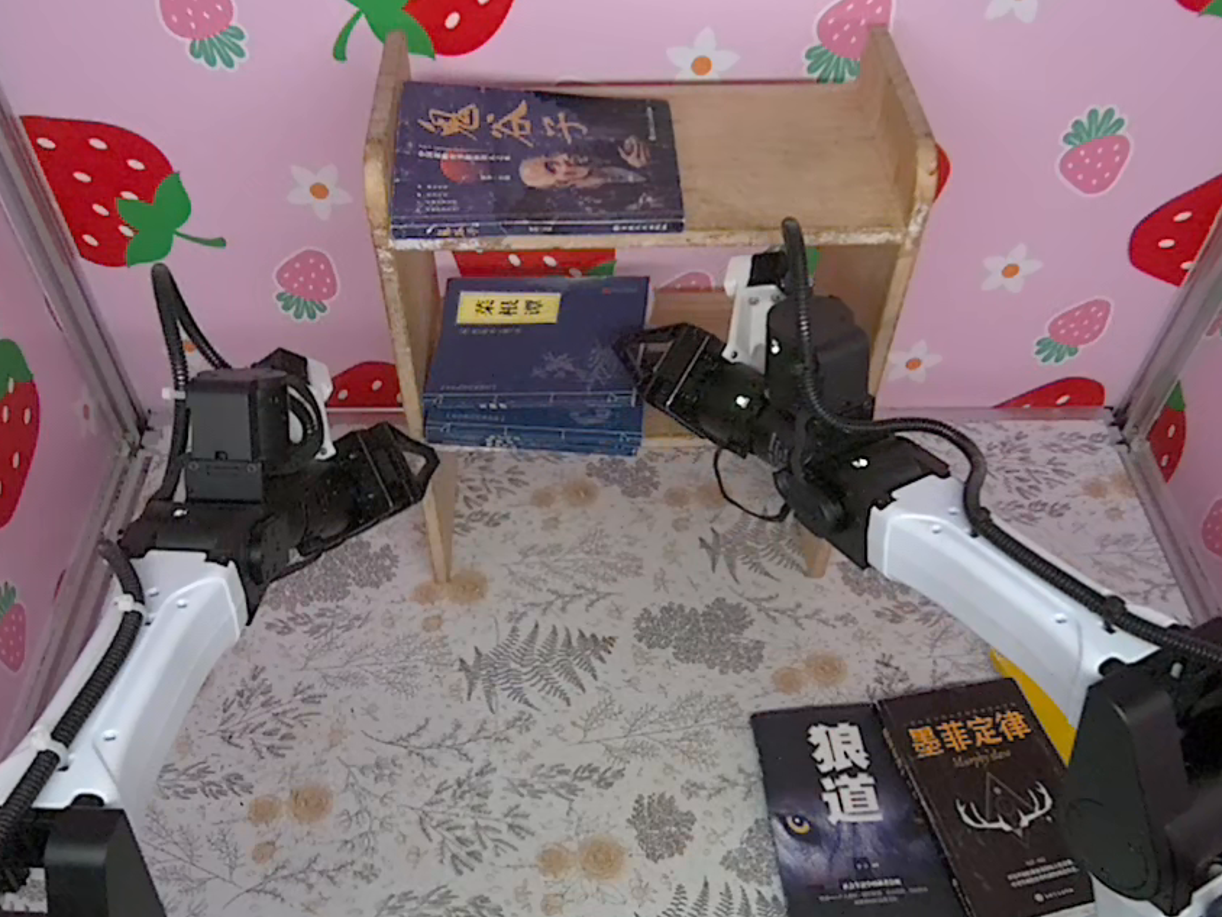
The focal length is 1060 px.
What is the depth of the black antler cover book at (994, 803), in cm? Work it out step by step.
Opposite edges: (945, 691), (1043, 915)
Physical size ~ 20.0 cm
Size in pixels = sqrt((1043 - 945)**2 + (915 - 691)**2) = 244 px
Distance from the camera = focal length * physical size / size in pixels = 1060 * 20.0 / 244 = 86.9 cm
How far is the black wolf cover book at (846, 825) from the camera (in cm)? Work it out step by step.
Opposite edges: (771, 840), (920, 810)
Physical size ~ 13.4 cm
Size in pixels = sqrt((920 - 771)**2 + (840 - 810)**2) = 152 px
Distance from the camera = focal length * physical size / size in pixels = 1060 * 13.4 / 152 = 93.4 cm
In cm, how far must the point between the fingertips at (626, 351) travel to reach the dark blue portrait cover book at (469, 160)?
19.3
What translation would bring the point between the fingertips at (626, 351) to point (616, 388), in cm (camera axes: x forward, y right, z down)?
-0.4, -0.8, 3.1
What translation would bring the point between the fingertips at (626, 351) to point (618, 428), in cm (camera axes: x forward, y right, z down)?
3.0, -0.5, 6.0
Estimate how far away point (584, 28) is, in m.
0.94
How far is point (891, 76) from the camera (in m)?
0.81
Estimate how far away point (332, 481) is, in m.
0.75
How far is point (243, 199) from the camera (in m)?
1.06
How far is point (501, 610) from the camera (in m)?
1.08
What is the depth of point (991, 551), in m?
0.60
